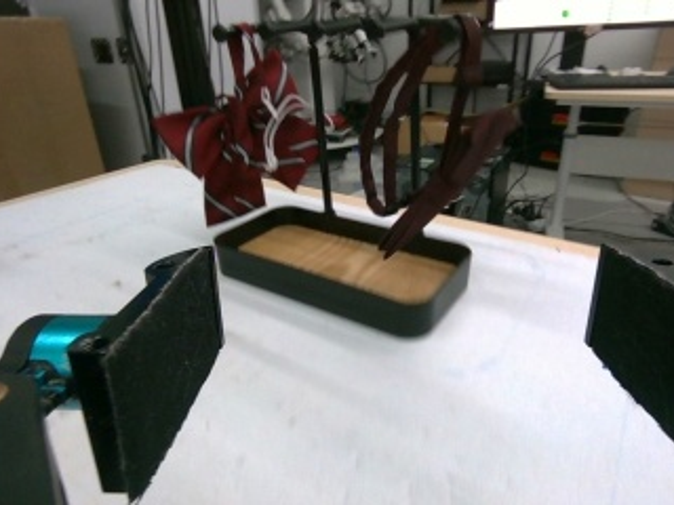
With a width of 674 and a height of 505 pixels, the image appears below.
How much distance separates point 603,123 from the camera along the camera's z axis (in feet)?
7.218

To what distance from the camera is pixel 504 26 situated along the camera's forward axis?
150.6 cm

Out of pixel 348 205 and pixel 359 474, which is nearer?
pixel 359 474

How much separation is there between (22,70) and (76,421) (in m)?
1.906

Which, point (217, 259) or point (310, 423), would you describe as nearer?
point (310, 423)

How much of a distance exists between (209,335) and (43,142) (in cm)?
208.2

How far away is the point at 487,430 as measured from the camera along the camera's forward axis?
9.10 inches

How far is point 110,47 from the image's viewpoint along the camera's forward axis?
2053mm

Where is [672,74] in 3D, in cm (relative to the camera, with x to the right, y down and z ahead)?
(101.8, -53.9, 133.2)

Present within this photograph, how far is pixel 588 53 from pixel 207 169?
113.89 inches

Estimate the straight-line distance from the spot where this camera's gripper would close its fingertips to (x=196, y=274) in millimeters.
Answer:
46

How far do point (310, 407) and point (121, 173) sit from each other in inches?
22.31

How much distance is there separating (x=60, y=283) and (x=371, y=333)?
0.274 m

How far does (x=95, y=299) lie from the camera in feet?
1.205

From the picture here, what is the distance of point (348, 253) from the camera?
39.5cm

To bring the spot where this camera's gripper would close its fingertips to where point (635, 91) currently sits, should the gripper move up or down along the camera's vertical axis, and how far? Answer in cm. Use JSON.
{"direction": "up", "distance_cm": 44.3}

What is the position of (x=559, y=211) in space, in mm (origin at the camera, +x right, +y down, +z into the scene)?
(867, -160, 1745)

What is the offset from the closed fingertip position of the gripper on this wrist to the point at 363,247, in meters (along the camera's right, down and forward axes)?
(0.010, -0.011, 0.291)

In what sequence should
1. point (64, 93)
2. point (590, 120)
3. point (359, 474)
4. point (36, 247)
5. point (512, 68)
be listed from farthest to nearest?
point (512, 68) → point (590, 120) → point (64, 93) → point (36, 247) → point (359, 474)

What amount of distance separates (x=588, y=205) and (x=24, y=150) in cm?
243.4

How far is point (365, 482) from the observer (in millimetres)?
209

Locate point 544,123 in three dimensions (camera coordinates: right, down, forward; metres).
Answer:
(1.193, -0.745, 2.573)

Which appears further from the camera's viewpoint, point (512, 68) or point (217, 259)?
point (512, 68)

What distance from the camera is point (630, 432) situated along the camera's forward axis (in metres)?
0.225

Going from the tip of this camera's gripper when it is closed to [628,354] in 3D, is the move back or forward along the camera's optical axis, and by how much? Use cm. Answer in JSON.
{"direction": "back", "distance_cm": 2.4}

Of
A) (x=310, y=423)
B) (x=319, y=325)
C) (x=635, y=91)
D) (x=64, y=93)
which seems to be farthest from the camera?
(x=64, y=93)

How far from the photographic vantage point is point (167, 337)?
79 mm
